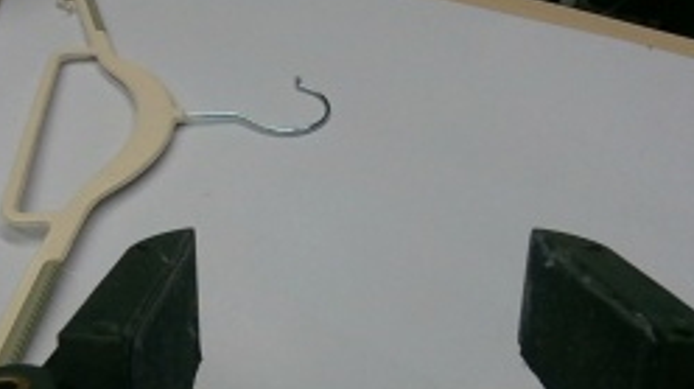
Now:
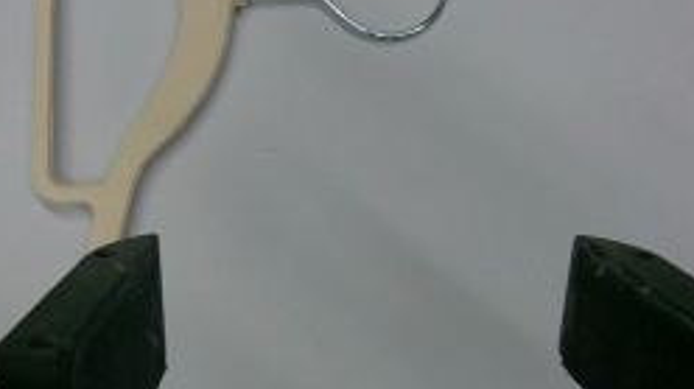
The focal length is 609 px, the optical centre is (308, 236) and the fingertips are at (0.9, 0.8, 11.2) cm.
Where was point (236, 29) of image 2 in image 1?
[176, 135]
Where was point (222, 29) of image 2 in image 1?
[166, 131]
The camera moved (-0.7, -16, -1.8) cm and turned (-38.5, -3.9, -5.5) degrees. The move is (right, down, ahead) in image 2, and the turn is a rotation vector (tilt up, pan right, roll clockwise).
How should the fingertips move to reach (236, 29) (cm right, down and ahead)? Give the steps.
Same point in image 1: (176, 135)
Lens distortion: small
With the camera's turn undone = (176, 135) rotated by (38.5, 3.9, 5.5) degrees = (210, -450)
Parallax in y = -450 - 29 = -479 px
Pixels from centre = -450 - 236 = -686 px
Depth = (focal length * move down - pixels from centre * move ahead) / parallax = (609 * (-16) - (-686) * (-1.8)) / (-479) = (-9744 - 1234.8) / (-479) = -10978.8 / (-479) = 22.9 cm
Right of the camera = (x - centre x) * depth / focal length = (236 - 308) * 22.9 / 609 = -2.7 cm
Down from the camera = (y - centre y) * depth / focal length = (29 - 236) * 22.9 / 609 = -7.8 cm
From the fingertips = (right, down, depth) - fingertips = (-2.7, -7.8, 22.9) - (0.9, 0.8, 11.2) = (-3.6, -8.6, 11.7) cm
If I closed now, would that point be between the fingertips? no
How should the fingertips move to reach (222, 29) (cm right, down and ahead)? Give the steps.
Same point in image 1: (166, 131)
Lens distortion: small
With the camera's turn undone = (166, 131) rotated by (38.5, 3.9, 5.5) degrees = (195, -460)
Parallax in y = -460 - 29 = -489 px
Pixels from centre = -460 - 236 = -696 px
Depth = (focal length * move down - pixels from centre * move ahead) / parallax = (609 * (-16) - (-696) * (-1.8)) / (-489) = (-9744 - 1252.8) / (-489) = -10996.8 / (-489) = 22.5 cm
Right of the camera = (x - centre x) * depth / focal length = (222 - 308) * 22.5 / 609 = -3.2 cm
Down from the camera = (y - centre y) * depth / focal length = (29 - 236) * 22.5 / 609 = -7.6 cm
From the fingertips = (right, down, depth) - fingertips = (-3.2, -7.6, 22.5) - (0.9, 0.8, 11.2) = (-4.1, -8.4, 11.3) cm
If I closed now, would that point be between the fingertips? no
